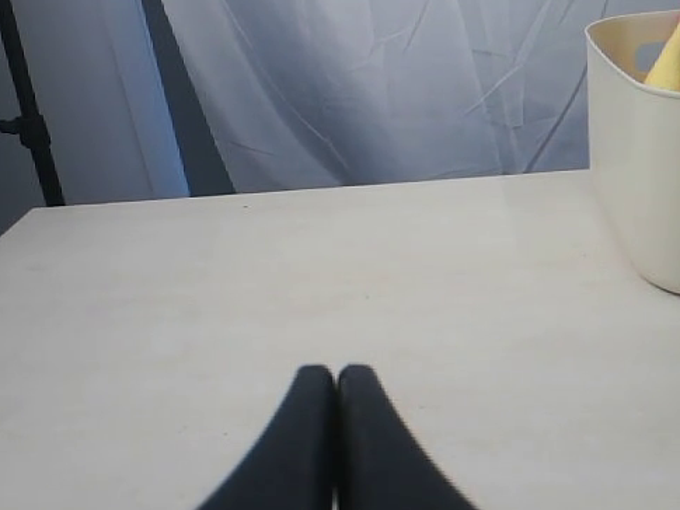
3D distance between the point at <544, 475> and the point at <34, 6> = 97.9 centimetres
nearer to lens (the point at <544, 475> / the point at <638, 55>) = the point at <544, 475>
which farther the point at <668, 485> vs the point at <82, 133> = the point at <82, 133>
the point at <34, 6> z distance from camera = 100.8 centimetres
the point at <244, 24> observed depth = 86.8 centimetres
straight-line distance the point at <244, 24> to the point at <638, 55> = 47.8 centimetres
